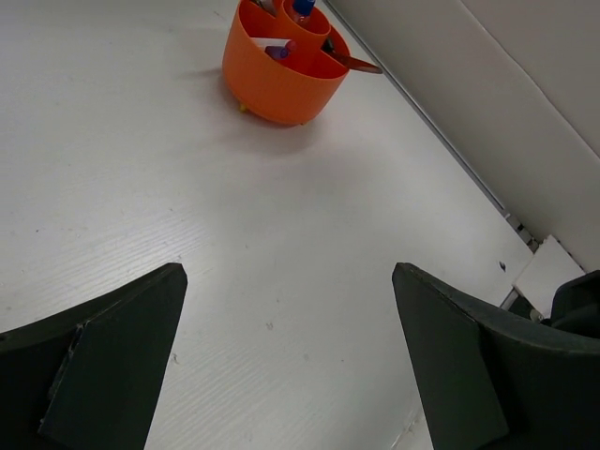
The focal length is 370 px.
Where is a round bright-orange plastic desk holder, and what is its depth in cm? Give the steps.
Position in the image: (277, 89)
Edges: (227, 43), (343, 80)
Apparent size = sqrt((343 - 227)^2 + (80 - 43)^2) = 122 px
Physical size ≈ 14.0 cm
Distance from the camera = focal length * physical size / apparent size = 370 * 14.0 / 122 = 42.5 cm
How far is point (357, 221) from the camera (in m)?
0.46
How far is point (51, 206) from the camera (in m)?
0.31
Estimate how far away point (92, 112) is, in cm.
37.1
